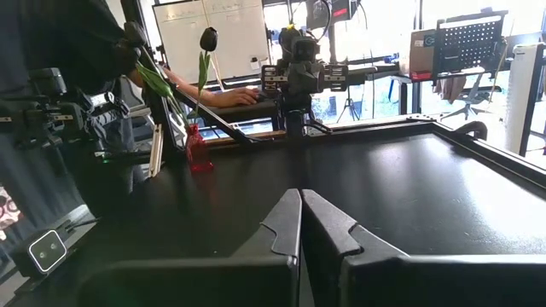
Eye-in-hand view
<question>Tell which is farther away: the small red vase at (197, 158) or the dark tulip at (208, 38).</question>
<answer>Of the small red vase at (197, 158) and the dark tulip at (208, 38), the one sitting further away is the small red vase.</answer>
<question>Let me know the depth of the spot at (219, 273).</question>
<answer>From the lens, the spot at (219, 273) is about 35 millimetres away.</answer>
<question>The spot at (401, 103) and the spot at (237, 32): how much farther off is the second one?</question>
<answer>Subtracting the depth of the spot at (401, 103) from that of the spot at (237, 32) gives 572 millimetres.</answer>
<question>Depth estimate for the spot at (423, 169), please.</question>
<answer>The spot at (423, 169) appears at a camera distance of 535 millimetres.</answer>
